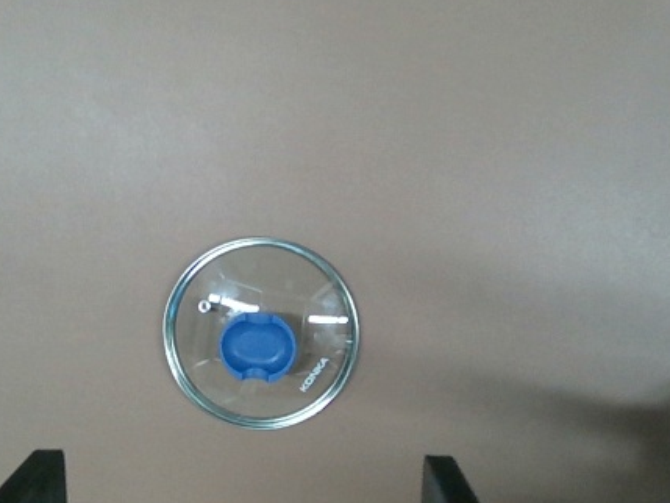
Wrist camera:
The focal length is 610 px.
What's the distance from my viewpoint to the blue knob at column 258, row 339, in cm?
About 50 cm
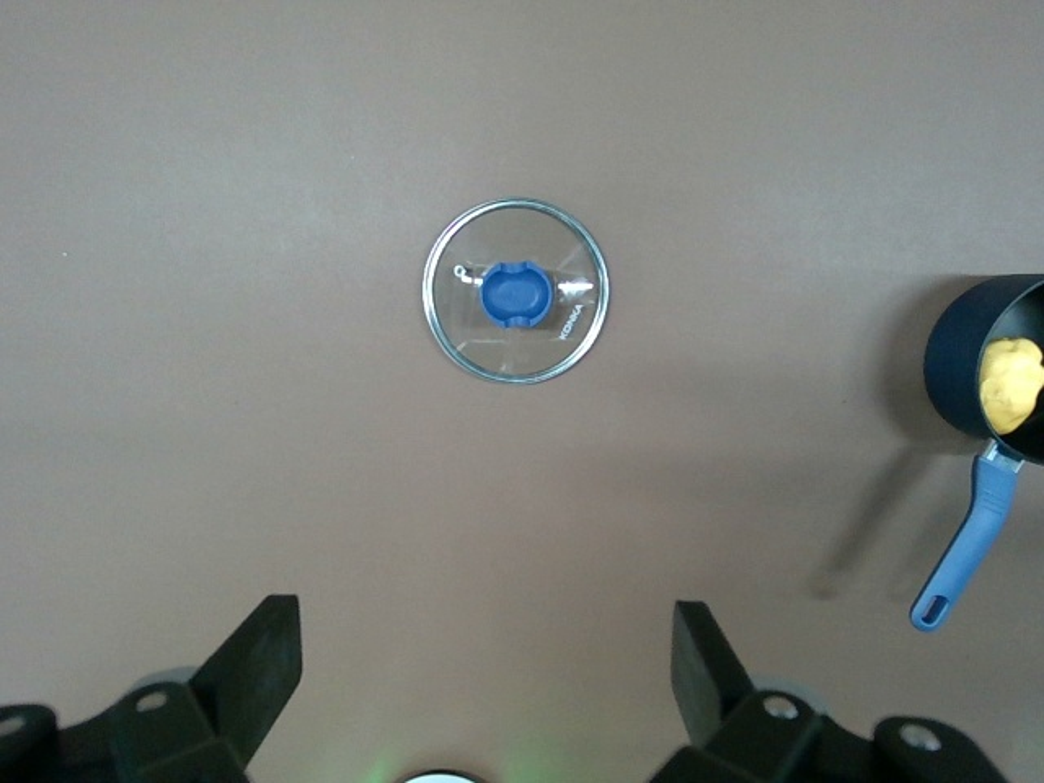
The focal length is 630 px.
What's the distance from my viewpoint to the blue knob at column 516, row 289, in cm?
About 55 cm
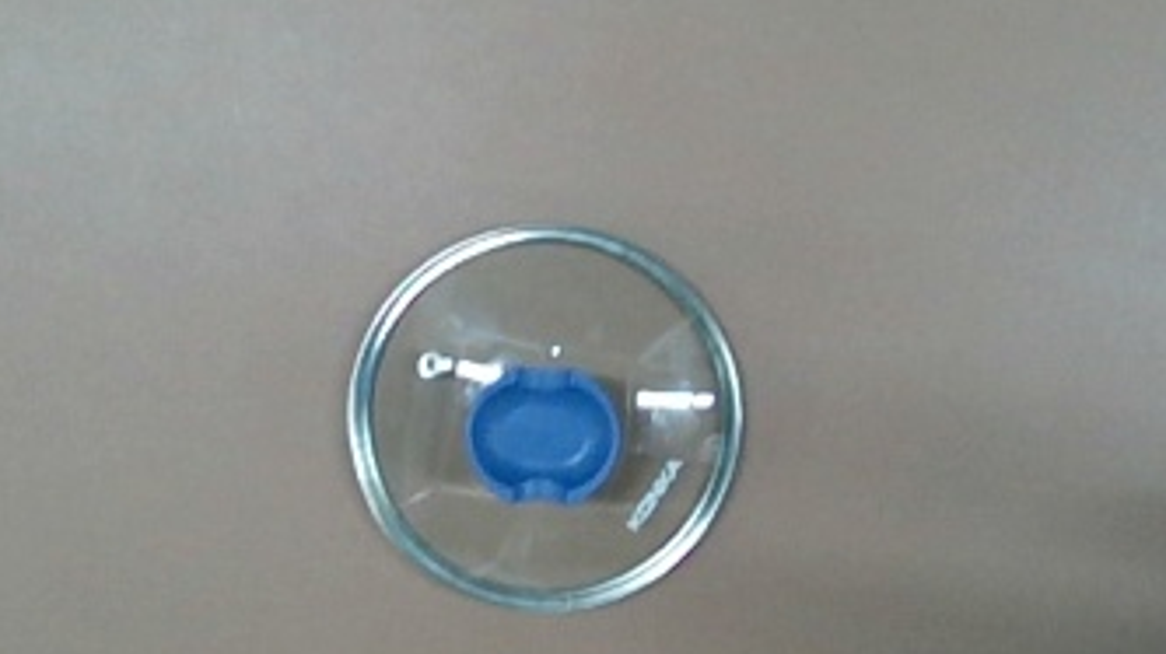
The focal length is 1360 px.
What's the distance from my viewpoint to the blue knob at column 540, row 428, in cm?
About 56 cm
